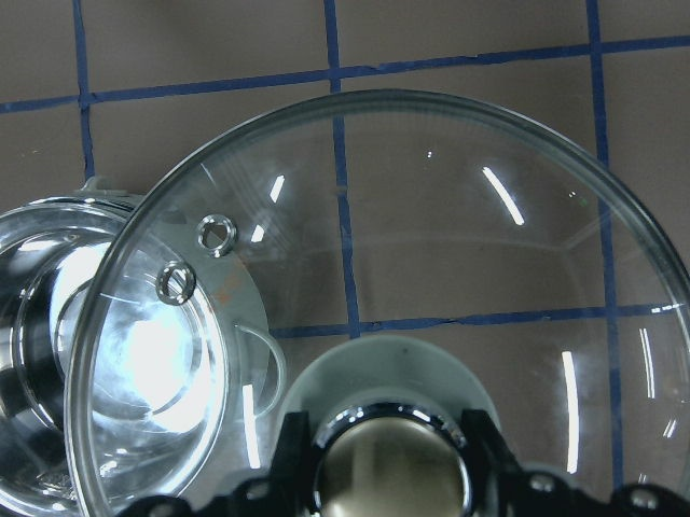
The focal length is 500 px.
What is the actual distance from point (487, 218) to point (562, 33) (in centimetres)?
18.4

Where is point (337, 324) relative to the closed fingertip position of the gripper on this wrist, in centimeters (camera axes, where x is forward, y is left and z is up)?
(30.8, 2.0, -0.4)

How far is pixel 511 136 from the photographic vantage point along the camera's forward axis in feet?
0.629

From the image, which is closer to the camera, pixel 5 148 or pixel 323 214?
pixel 323 214

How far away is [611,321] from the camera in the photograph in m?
0.445

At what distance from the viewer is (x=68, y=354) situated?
44.8cm

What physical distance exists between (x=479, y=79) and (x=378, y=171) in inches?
5.29

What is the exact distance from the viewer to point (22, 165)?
0.487 m

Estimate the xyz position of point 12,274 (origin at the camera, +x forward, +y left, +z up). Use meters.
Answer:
(0.400, 0.268, -0.012)

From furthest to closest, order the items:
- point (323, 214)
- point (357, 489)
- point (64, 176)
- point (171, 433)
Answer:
1. point (64, 176)
2. point (323, 214)
3. point (171, 433)
4. point (357, 489)

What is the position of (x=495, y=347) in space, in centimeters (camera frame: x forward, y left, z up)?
(46.1, -13.6, -8.2)

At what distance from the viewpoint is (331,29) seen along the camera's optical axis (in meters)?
0.464

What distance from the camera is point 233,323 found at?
35.6 cm

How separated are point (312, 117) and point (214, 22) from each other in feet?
1.124

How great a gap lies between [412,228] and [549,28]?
0.220 meters

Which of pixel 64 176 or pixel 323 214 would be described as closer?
pixel 323 214

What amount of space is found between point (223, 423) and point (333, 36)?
1.145 ft

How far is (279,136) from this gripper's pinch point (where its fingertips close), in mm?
120

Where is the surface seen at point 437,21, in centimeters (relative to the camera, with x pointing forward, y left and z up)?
(45.7, -8.2, 21.7)

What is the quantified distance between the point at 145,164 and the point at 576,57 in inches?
16.16

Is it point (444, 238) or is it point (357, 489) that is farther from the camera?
point (444, 238)

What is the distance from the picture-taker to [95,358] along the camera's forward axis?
0.196 m

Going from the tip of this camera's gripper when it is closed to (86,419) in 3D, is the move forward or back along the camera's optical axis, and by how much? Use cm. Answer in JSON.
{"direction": "forward", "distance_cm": 3.4}

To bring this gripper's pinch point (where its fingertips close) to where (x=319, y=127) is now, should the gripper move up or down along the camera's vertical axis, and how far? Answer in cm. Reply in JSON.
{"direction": "up", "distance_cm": 10.9}

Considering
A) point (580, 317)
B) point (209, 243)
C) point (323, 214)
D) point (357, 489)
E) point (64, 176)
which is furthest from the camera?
point (64, 176)

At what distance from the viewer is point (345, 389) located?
14.8cm

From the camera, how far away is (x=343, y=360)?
15.5 centimetres
